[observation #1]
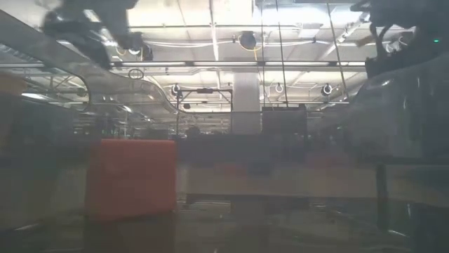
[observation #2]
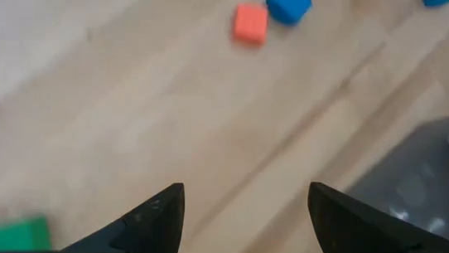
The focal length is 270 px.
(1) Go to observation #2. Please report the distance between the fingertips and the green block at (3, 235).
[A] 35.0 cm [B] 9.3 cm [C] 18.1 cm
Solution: C
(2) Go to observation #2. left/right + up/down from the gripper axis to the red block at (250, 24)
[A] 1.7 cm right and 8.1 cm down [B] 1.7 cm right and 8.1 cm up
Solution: B
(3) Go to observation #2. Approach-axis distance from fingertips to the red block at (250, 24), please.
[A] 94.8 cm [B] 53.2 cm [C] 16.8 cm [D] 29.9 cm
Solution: C
